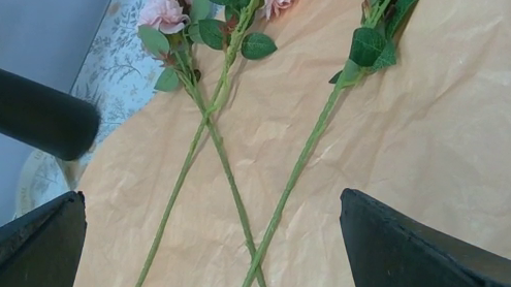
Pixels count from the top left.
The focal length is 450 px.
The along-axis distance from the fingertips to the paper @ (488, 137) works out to 10.0 cm.
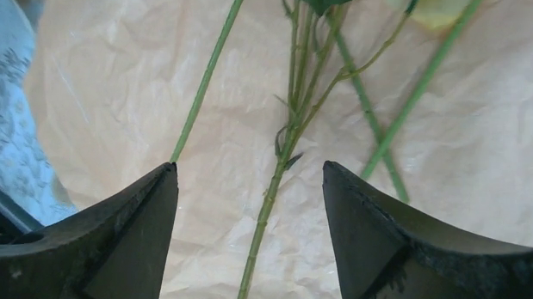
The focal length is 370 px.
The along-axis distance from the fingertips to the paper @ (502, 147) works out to 4.2 cm.
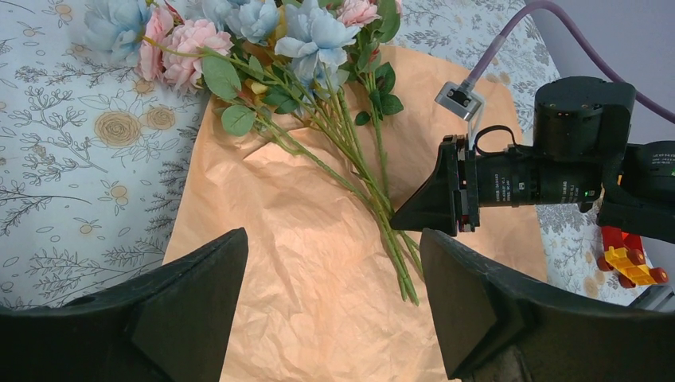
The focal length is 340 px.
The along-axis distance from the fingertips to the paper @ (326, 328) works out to 4.4 cm.
